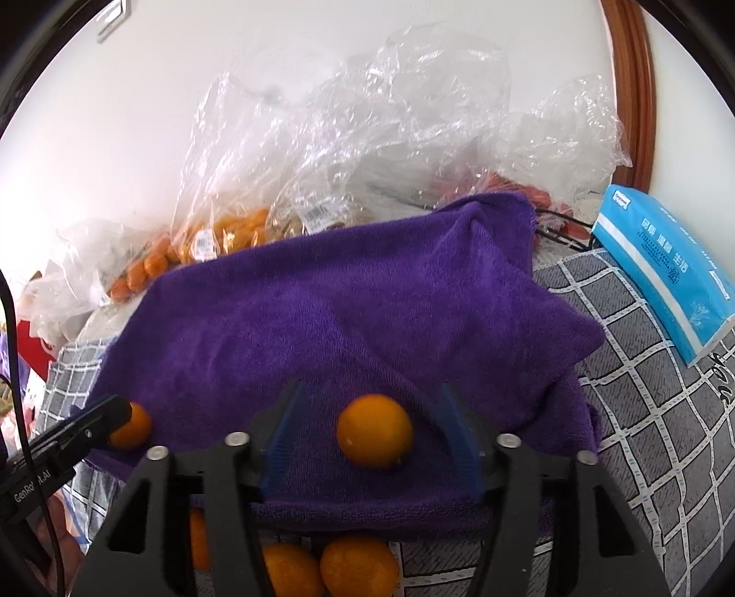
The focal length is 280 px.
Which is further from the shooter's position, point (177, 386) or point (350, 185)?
point (350, 185)

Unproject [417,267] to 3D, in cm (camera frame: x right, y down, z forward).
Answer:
(3.4, -3.5, 21.6)

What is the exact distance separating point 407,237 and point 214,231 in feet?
0.73

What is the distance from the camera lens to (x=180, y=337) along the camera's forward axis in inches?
8.50

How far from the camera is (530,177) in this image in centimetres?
25.5

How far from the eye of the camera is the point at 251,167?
276 mm

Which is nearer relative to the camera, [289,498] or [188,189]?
[289,498]

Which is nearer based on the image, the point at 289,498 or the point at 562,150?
the point at 289,498

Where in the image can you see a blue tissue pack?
(662, 271)

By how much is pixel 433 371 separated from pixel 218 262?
8.38 inches

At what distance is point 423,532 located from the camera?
0.08 m

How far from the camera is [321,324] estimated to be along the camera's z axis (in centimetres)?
19.4

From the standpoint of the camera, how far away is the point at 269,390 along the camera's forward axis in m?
0.16

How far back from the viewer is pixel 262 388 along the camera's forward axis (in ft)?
0.54

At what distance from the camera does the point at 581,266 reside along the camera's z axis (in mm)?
183

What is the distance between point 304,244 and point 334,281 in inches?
1.69

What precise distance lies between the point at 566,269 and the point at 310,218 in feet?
0.76

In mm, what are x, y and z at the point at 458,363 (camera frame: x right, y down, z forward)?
(49, 29, 155)
